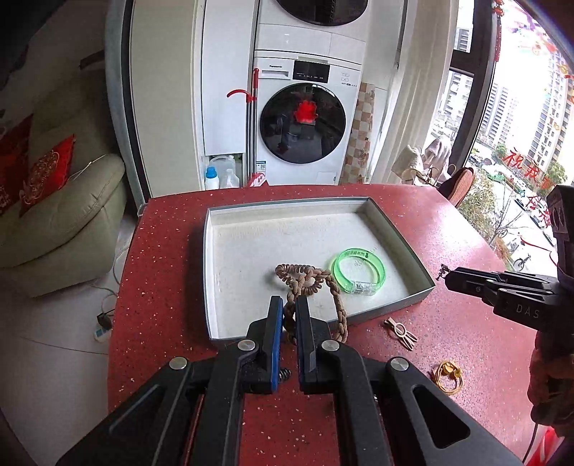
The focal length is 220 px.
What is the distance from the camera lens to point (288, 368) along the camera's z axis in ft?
0.679

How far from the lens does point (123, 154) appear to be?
0.719 metres

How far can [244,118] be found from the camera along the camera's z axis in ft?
3.418

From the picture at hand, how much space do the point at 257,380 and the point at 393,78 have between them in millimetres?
1742

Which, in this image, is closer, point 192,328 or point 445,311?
point 192,328

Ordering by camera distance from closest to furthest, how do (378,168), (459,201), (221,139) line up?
(459,201) → (221,139) → (378,168)

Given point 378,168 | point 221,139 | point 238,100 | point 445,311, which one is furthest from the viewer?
point 378,168

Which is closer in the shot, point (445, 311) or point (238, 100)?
point (445, 311)

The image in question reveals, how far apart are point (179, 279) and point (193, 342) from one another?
0.096 meters

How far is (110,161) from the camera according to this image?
0.669 metres

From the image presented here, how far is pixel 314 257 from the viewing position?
1.042 feet

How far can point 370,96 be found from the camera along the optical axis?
108.6 cm

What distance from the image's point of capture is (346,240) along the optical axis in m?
0.349

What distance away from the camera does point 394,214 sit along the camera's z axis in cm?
42.7

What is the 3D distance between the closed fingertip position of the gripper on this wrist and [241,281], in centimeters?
16.1

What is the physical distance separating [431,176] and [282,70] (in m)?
0.886

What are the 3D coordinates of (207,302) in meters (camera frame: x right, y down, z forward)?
(-0.087, 0.060, 0.217)

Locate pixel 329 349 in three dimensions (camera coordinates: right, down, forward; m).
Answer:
(0.015, 0.039, 0.075)

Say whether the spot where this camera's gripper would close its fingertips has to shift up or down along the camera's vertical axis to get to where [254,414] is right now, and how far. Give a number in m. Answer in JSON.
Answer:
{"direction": "down", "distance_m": 0.132}

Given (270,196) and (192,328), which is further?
(270,196)

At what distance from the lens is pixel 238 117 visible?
102.8 centimetres

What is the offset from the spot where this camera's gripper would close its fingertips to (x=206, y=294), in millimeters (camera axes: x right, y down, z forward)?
(-90, 18, 94)

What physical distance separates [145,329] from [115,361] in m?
0.062

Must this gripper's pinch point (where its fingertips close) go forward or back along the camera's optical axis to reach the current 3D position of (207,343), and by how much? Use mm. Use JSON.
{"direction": "forward", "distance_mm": 88}

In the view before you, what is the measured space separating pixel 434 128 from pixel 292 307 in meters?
1.325

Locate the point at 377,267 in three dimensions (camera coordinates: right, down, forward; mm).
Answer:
(130, 34, 309)

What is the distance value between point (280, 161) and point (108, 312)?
3.977 ft
